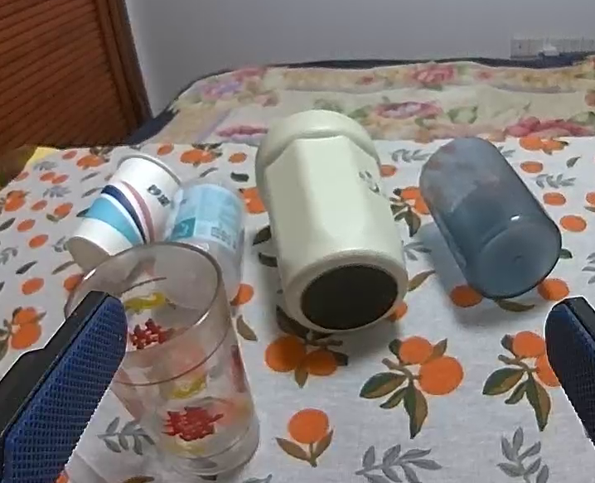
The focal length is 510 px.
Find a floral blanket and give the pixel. [433, 99]
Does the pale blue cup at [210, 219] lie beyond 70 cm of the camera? No
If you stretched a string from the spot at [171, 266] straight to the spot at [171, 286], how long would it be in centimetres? 0.8 cm
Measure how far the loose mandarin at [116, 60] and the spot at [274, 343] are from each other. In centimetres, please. Loose mandarin not found
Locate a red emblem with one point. [192, 425]
